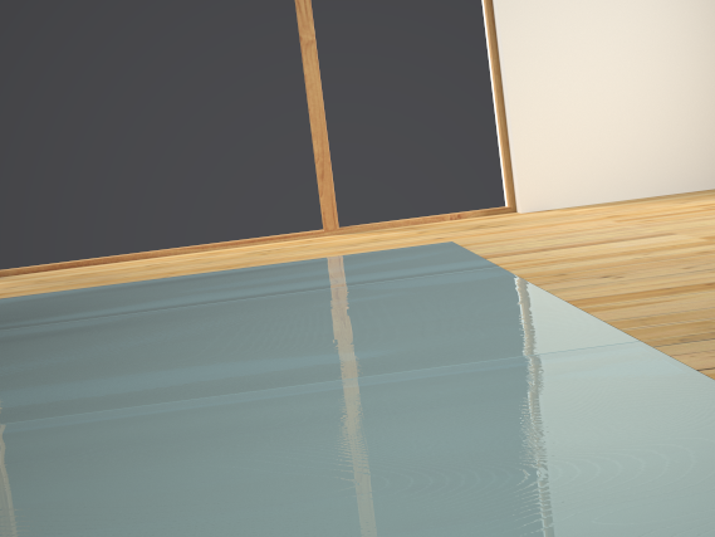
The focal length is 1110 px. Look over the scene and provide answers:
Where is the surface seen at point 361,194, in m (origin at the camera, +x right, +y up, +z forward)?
(0.02, 0.39, 5.80)

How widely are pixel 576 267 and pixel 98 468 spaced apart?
1.93 metres

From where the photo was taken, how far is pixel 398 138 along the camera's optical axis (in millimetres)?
5781

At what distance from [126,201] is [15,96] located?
78cm

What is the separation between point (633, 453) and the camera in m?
1.37

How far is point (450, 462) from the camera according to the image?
4.67 feet

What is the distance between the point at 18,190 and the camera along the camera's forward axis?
5705 mm

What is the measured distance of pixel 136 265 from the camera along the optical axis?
17.6ft

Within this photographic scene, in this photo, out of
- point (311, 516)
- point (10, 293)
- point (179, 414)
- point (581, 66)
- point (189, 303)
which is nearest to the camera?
point (311, 516)

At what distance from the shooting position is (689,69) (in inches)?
223

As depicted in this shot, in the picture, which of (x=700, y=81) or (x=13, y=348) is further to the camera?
(x=700, y=81)

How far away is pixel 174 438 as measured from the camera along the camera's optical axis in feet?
5.69

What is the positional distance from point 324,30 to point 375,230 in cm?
107

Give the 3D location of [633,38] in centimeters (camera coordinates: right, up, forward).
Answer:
(141, 117, 564)

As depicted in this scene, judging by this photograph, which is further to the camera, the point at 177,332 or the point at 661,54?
the point at 661,54

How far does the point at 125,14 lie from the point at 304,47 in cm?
94

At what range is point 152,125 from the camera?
5708mm

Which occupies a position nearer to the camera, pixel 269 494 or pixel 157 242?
pixel 269 494

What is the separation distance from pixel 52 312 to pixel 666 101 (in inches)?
134

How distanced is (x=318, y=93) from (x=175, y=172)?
0.85 m

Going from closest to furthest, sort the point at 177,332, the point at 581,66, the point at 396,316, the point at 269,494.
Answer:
the point at 269,494
the point at 396,316
the point at 177,332
the point at 581,66

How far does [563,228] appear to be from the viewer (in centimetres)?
455

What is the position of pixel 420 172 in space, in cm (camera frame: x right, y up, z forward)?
(33, 50, 580)
